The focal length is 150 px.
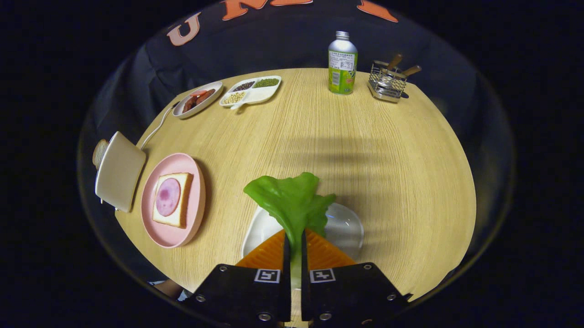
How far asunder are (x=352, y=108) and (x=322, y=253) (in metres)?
0.30

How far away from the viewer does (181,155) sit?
0.738 feet

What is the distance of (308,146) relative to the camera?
0.24 metres

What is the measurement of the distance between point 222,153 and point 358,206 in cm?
25.6

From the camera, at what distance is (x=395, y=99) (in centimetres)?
25.6

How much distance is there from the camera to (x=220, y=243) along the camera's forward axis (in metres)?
0.18

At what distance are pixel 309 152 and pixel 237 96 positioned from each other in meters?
0.28

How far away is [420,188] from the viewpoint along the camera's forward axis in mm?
180

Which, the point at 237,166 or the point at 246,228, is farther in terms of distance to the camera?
the point at 237,166

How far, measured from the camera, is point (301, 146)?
0.804ft

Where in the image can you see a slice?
(99, 151)

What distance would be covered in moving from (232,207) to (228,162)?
0.10 metres

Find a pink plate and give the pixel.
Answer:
(171, 234)

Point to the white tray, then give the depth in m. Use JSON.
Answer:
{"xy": [260, 230], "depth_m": 0.180}

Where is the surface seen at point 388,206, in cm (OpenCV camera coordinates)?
(13.1, 6.0, 17.9)

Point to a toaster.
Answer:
(119,171)

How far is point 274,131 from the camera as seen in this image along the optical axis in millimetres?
269

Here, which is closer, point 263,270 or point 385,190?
point 263,270

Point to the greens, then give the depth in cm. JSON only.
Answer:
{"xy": [289, 198], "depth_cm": 16.0}

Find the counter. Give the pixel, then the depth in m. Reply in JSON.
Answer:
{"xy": [365, 150], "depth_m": 0.225}

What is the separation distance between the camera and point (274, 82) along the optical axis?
0.35m

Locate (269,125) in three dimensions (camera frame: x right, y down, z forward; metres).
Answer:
(-0.052, -0.101, 0.280)

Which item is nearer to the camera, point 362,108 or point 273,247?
point 273,247
